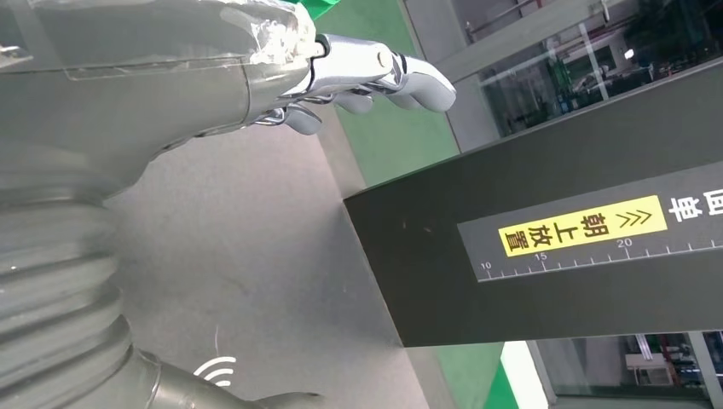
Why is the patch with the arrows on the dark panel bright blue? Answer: The patch with the arrows is actually yellow, not blue.
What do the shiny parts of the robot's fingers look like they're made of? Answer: Polished metal
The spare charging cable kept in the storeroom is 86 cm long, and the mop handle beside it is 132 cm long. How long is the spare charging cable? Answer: The spare charging cable is 86 cm long.
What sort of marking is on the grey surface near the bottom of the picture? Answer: White curved lines like a wireless symbol
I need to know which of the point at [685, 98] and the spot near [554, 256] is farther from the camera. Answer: The spot near [554, 256]
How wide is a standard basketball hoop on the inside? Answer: A standard basketball hoop is about 46 cm (18 inches) across on the inside.
